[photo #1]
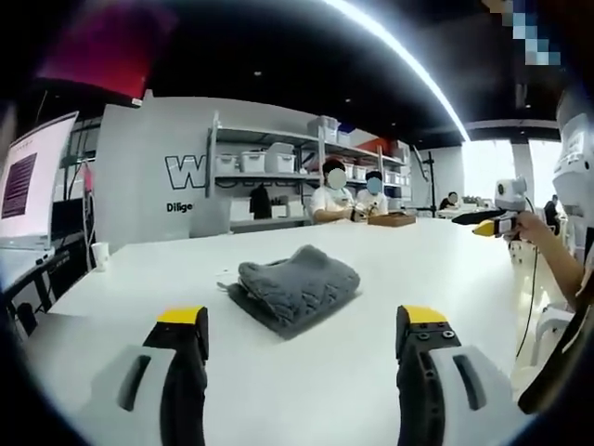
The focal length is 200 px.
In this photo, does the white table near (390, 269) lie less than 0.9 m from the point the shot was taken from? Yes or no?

Yes.

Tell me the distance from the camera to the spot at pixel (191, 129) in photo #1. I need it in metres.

2.25

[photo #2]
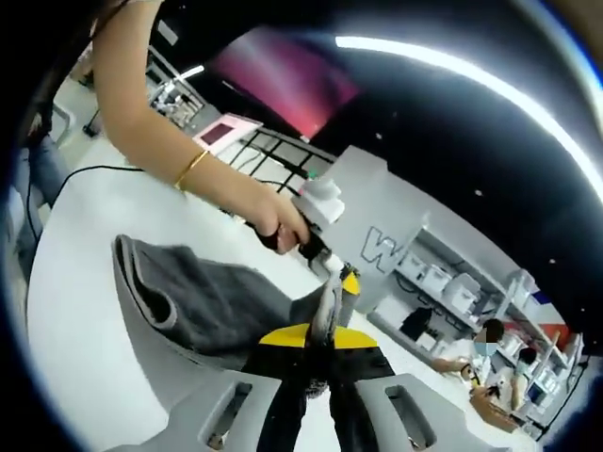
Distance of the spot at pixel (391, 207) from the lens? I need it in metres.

2.85

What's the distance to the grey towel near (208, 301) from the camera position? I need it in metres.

0.21

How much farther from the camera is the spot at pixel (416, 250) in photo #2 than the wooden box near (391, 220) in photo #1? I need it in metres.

1.26

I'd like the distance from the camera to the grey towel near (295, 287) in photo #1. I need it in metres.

0.27

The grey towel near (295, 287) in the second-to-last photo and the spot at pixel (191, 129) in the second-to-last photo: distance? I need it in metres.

2.87

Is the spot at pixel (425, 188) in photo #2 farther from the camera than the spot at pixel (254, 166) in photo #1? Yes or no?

Yes.

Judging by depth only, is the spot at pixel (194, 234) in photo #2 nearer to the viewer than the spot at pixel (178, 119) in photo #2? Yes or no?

Yes.

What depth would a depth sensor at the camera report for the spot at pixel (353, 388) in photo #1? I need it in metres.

0.14

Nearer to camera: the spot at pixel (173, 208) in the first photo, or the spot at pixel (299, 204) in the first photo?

spot at pixel (173, 208) in the first photo

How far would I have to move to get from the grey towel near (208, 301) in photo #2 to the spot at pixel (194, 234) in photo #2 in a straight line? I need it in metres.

0.27

